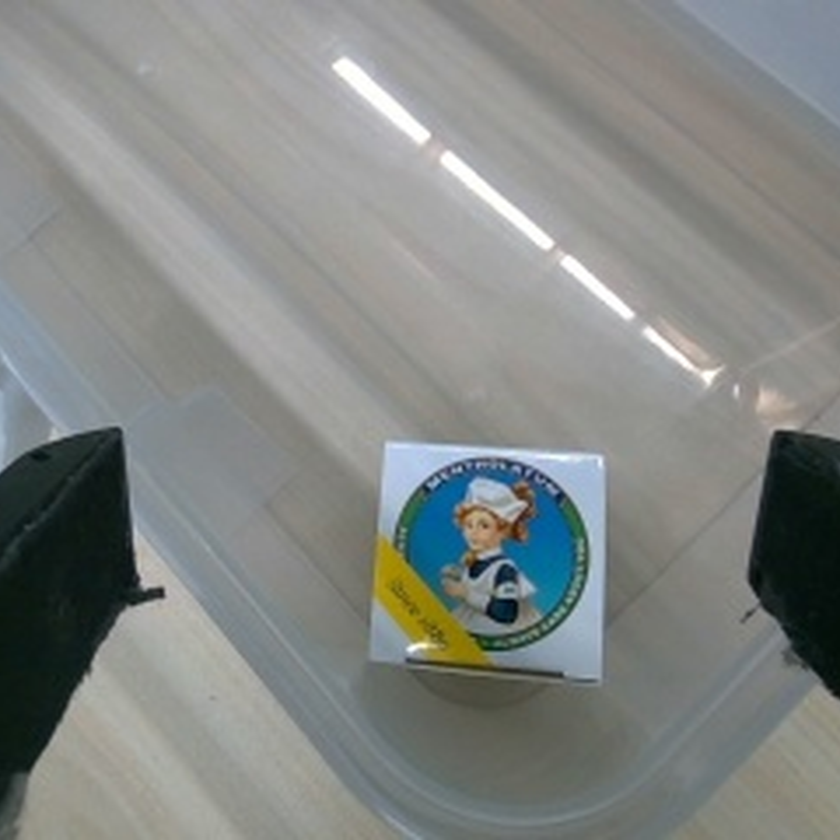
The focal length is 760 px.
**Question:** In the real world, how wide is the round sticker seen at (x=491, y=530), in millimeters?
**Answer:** 38 mm

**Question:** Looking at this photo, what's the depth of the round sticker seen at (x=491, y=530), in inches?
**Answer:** 5.9 in

